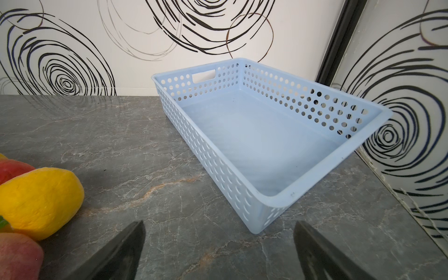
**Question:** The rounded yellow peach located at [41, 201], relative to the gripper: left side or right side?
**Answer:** Left, that's it.

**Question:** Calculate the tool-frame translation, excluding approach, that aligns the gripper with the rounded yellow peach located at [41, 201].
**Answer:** Go 17.2 centimetres to the left and 2.9 centimetres down.

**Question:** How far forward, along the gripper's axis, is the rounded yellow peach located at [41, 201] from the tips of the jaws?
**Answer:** Roughly 4.5 centimetres.

